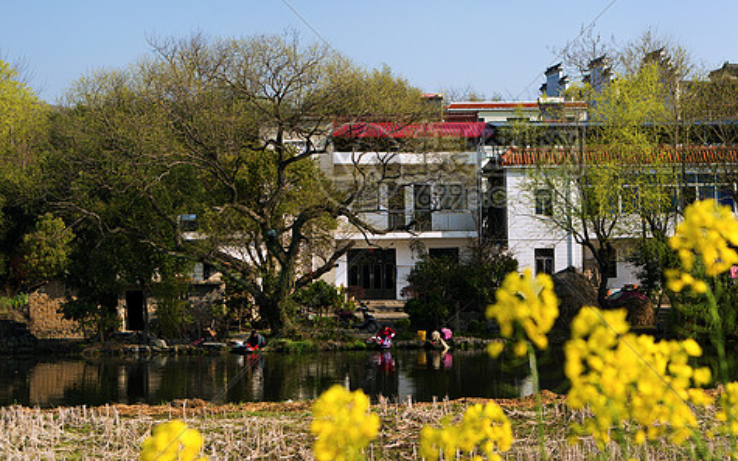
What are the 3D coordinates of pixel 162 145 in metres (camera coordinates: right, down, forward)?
(-6.21, -2.60, 31.07)

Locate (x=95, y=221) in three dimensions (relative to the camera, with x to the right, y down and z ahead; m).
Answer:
(-8.70, -0.33, 33.21)

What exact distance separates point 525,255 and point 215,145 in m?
16.2

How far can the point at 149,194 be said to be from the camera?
3122 centimetres

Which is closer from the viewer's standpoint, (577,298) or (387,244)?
(577,298)

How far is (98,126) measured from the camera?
3448 centimetres

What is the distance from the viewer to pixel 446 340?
94.5ft

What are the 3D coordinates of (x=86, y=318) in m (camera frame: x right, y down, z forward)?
(-9.08, 2.82, 33.76)

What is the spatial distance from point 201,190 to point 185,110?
302cm

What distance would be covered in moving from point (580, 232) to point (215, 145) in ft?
50.8

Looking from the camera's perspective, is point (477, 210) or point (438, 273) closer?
point (438, 273)

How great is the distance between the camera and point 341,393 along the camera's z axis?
3037 millimetres

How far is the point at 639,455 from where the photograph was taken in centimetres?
923

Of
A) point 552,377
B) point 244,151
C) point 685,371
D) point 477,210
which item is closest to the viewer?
point 685,371

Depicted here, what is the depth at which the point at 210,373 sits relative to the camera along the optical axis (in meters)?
24.6

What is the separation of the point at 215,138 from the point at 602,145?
1288cm

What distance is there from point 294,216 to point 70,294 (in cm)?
816

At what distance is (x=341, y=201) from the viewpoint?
31.9 meters

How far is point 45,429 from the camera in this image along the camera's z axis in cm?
1226

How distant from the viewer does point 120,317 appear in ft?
113

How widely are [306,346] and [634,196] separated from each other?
1169 centimetres

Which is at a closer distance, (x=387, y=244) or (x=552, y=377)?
(x=552, y=377)

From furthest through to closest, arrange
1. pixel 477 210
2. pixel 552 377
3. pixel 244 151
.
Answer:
1. pixel 477 210
2. pixel 244 151
3. pixel 552 377
